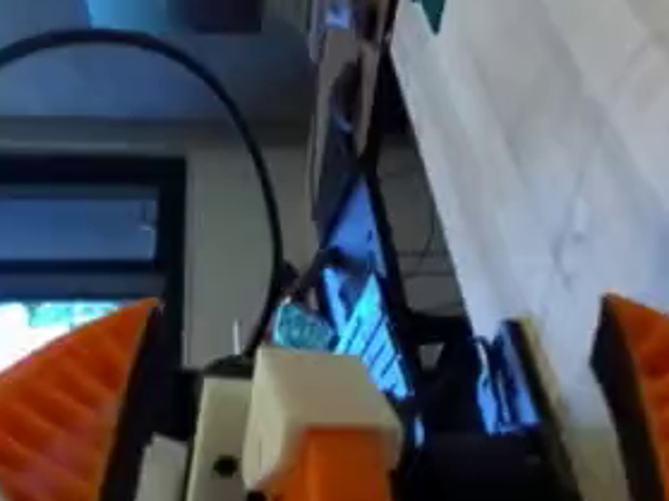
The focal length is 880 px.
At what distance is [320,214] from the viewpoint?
6.328 feet

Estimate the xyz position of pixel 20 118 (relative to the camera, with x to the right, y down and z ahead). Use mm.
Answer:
(-1285, -539, 3669)

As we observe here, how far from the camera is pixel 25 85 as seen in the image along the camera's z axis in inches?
139.13

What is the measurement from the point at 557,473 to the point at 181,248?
2998 mm

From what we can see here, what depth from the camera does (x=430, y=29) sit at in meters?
0.73

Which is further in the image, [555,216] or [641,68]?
[555,216]

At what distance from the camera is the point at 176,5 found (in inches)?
74.20

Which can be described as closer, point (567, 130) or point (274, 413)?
point (274, 413)

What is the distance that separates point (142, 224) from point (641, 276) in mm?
3193

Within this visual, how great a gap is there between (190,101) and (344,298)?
9.430 feet

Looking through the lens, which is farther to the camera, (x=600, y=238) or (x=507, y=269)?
(x=507, y=269)

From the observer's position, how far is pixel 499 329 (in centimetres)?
52.9

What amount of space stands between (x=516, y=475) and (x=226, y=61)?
327.7cm

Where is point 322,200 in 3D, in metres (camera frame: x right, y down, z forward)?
(-0.025, -0.107, 1.889)

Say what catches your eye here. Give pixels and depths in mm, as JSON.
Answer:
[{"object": "holder", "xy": [308, 415], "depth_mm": 221}]

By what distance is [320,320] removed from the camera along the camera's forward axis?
1.08 meters

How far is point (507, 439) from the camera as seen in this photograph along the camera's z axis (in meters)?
0.46

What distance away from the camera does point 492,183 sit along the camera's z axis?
572mm
